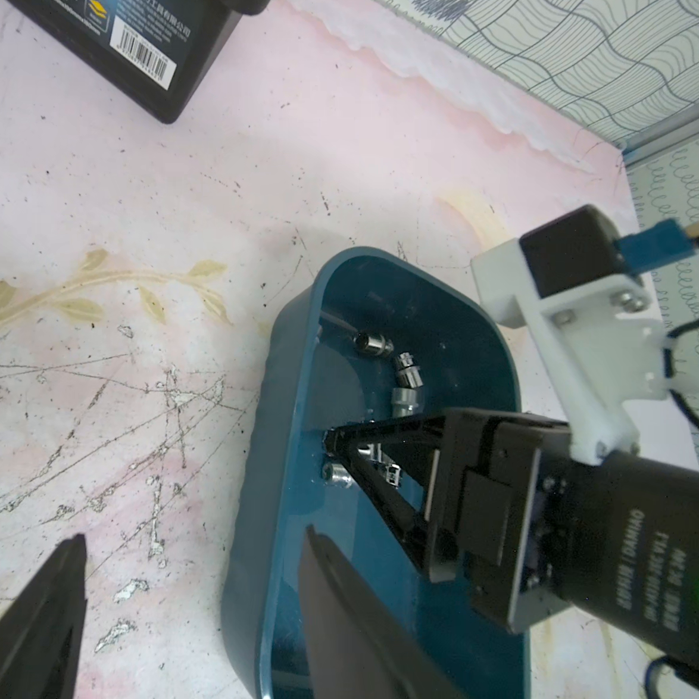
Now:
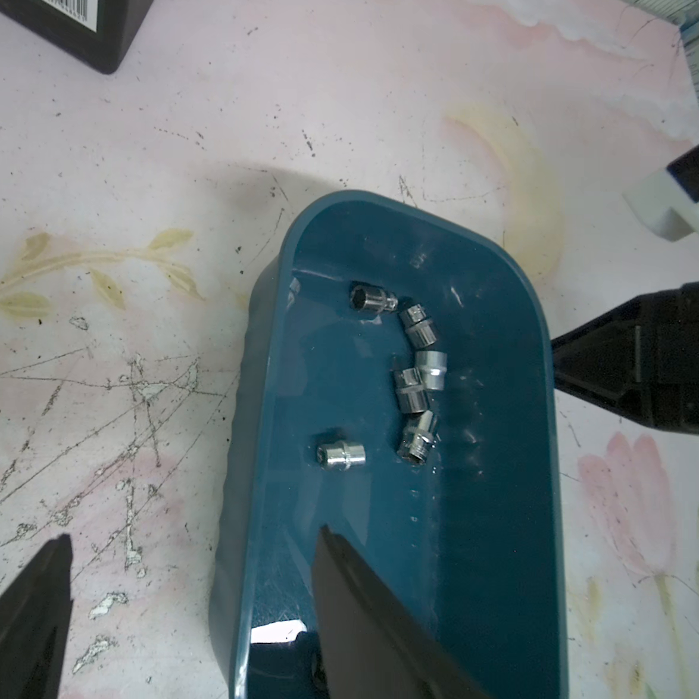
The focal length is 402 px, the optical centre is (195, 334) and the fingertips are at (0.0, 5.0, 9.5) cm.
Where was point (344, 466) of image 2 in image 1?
[345, 483]
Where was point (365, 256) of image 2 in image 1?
[370, 305]
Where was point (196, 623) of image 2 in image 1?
[207, 616]
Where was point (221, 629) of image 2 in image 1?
[239, 624]
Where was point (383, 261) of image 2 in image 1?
[384, 311]
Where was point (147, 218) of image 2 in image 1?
[190, 248]
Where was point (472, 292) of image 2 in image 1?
[455, 344]
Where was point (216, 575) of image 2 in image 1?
[230, 573]
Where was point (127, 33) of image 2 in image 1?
[189, 94]
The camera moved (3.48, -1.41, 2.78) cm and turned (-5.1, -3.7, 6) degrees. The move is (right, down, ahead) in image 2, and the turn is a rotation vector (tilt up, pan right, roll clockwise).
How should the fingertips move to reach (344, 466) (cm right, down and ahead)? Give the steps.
In image 1: (345, 483)
Lens distortion: small
Without the rotation = (345, 483) rotated by (5.1, 3.7, -6) degrees = (384, 429)
Parallax in x = 384 − 344 = 40 px
Pixels from centre = 384 − 195 = 189 px
Depth = (focal length × move right − pixels from centre × move ahead) ÷ parallax = (402 × 3.48 − 189 × 2.78) ÷ 40 = (1398.96 − 525.42) ÷ 40 = 873.54 ÷ 40 = 21.8 cm
Right of the camera ≈ 8.1 cm
Down from the camera ≈ 6.7 cm
Offset = (right, down, depth) − fingertips = (8.1, 6.7, 21.8) − (0.0, 5.0, 9.5) = (8.1, 1.7, 12.3) cm
Would closing now pinch that exact spot? no
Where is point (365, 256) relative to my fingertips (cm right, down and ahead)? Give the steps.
In image 1: (370, 305)
Lens distortion: small
Without the rotation = (370, 305) rotated by (5.1, 3.7, -6) degrees = (398, 247)
Parallax in x = 398 − 365 = 33 px
Pixels from centre = 398 − 195 = 203 px
Depth = (focal length × move right − pixels from centre × move ahead) ÷ parallax = (402 × 3.48 − 203 × 2.78) ÷ 33 = (1398.96 − 564.34) ÷ 33 = 834.62 ÷ 33 = 25.3 cm
Right of the camera ≈ 10.7 cm
Down from the camera ≈ -4.6 cm
Offset = (right, down, depth) − fingertips = (10.7, -4.6, 25.3) − (0.0, 5.0, 9.5) = (10.7, -9.6, 15.8) cm
Would closing now pinch that exact spot? no
